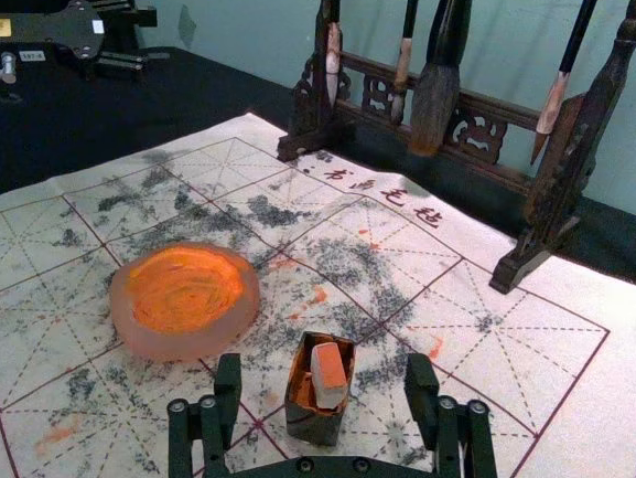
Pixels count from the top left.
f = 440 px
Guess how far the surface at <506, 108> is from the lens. 298 millimeters.
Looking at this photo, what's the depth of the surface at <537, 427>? 224 millimeters.
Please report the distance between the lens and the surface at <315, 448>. 214 millimeters.
